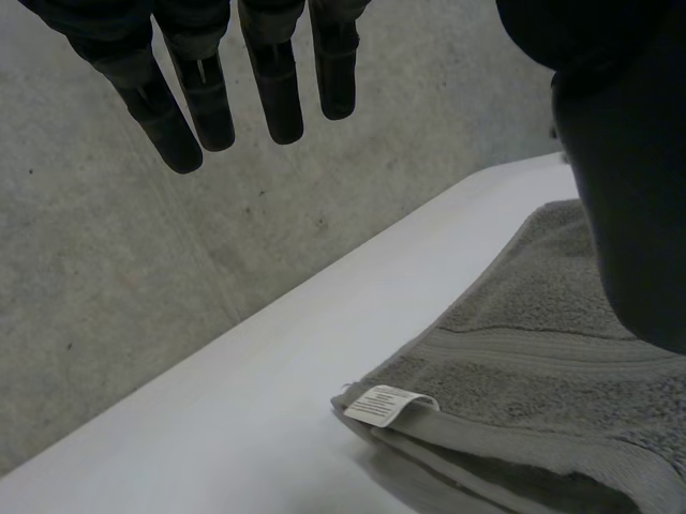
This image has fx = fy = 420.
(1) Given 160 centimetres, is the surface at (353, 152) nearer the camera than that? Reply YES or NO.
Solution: YES
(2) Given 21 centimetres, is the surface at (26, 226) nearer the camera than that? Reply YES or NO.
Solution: NO
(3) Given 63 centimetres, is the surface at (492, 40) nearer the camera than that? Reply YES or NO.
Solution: NO
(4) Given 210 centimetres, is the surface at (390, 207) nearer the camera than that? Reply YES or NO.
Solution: YES
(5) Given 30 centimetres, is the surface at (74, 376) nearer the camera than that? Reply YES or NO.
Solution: NO
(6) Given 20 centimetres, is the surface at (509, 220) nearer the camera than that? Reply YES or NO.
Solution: NO
